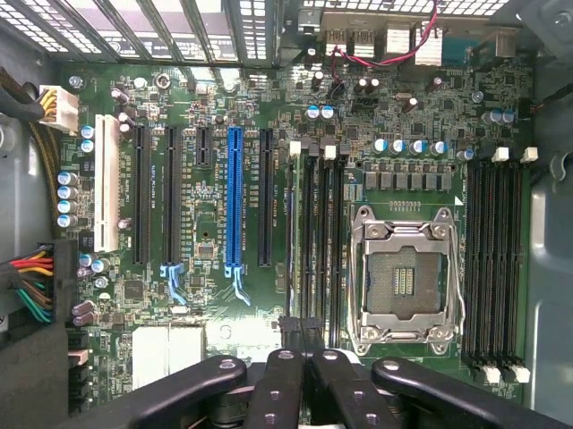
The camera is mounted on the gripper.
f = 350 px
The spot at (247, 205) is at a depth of 237 mm.
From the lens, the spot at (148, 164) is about 231 mm away.
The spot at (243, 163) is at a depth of 235 mm.
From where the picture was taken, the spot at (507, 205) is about 243 mm away.
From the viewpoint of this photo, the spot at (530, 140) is 246 mm away.
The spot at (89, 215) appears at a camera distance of 232 mm.
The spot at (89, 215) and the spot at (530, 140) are 308 mm apart.
